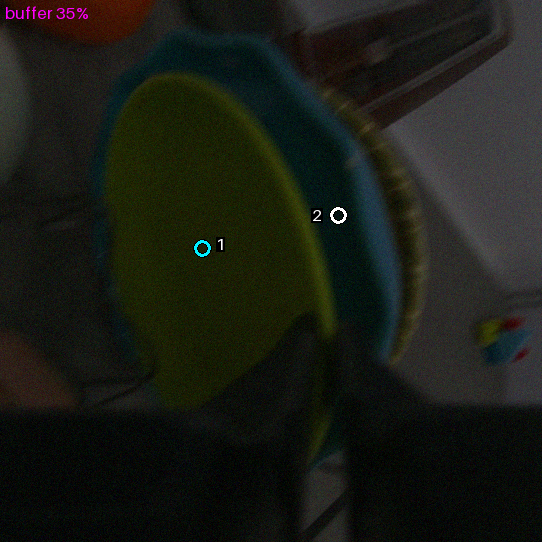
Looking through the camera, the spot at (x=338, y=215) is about 15.9 cm away.
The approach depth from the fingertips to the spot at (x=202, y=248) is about 4.2 cm.
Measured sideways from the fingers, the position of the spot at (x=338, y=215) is 0.4 cm right.
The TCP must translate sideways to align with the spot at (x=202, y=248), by 4.7 cm left.
